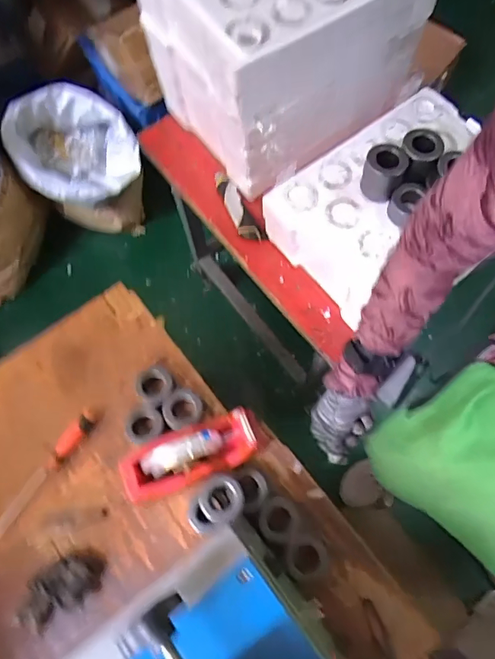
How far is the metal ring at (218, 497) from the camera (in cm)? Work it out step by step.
Edges: (221, 474), (221, 524)
Actual size ≈ 7.1 cm
Size in the image = 524 − 474 = 50 px
Focal length ≈ 460 px
Depth = focal length × actual size ÷ size in the image = 460 × 7.1 ÷ 50 = 65.3 cm
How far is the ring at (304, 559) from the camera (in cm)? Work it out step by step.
Edges: (307, 534), (307, 583)
Actual size ≈ 7.0 cm
Size in the image = 583 − 534 = 49 px
Depth = focal length × actual size ÷ size in the image = 460 × 7.0 ÷ 49 = 65.7 cm
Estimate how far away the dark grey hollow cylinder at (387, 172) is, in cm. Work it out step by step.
Edges: (384, 142), (384, 203)
Actual size ≈ 9.2 cm
Size in the image = 203 − 142 = 61 px
Depth = focal length × actual size ÷ size in the image = 460 × 9.2 ÷ 61 = 69.4 cm
